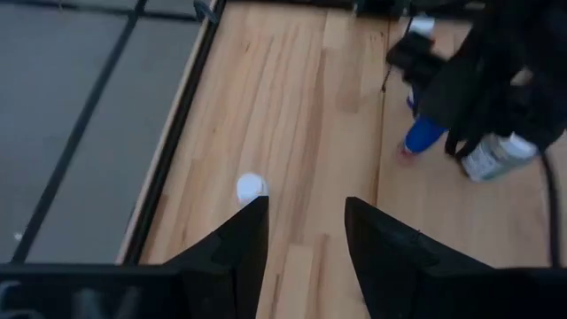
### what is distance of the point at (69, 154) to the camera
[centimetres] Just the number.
157.5

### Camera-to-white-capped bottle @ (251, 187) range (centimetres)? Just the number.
44.4

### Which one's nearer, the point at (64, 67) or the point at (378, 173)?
point at (378, 173)

